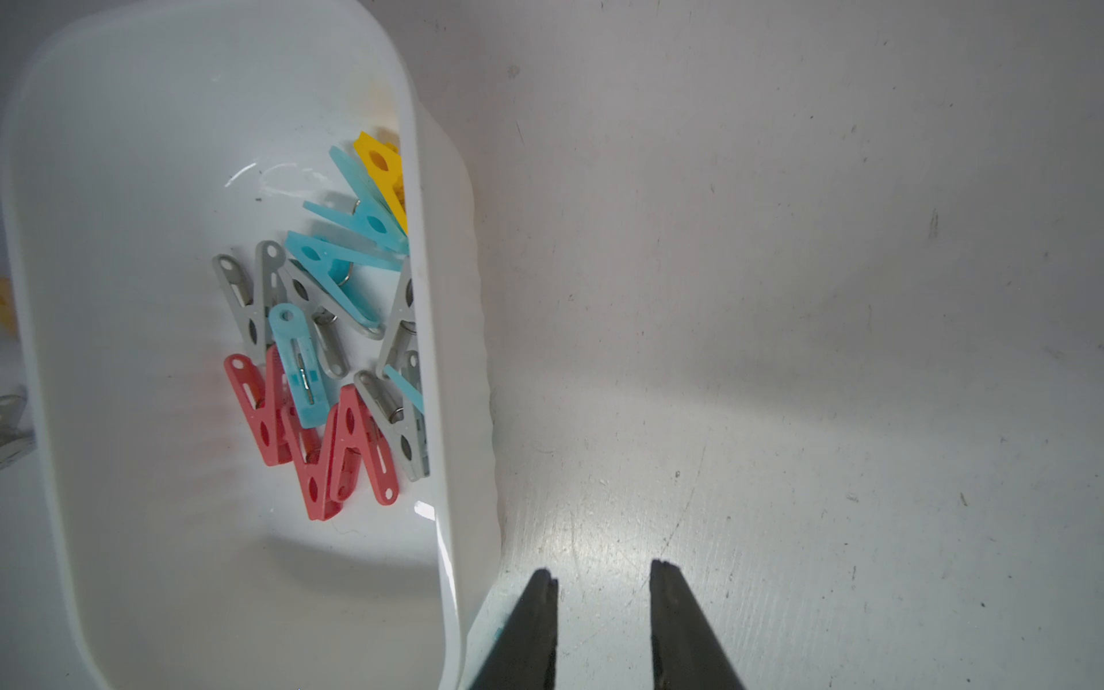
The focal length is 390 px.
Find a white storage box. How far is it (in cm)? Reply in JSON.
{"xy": [181, 111], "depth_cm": 16.1}
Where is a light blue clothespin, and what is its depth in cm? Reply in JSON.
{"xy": [285, 317], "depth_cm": 17.7}
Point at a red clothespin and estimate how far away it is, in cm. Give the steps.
Pixel: (262, 394)
Opposite edges: (250, 360), (290, 460)
Size in the image = √((290 − 250)² + (460 − 360)²) = 108 px
True size ≈ 5.0 cm
Distance from the camera = focal length × true size / size in the image = 390 × 5.0 / 108 = 18.1 cm
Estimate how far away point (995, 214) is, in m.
0.15
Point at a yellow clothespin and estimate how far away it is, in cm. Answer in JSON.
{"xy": [381, 156], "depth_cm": 16.9}
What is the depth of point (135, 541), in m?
0.16
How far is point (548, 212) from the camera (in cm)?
17.2
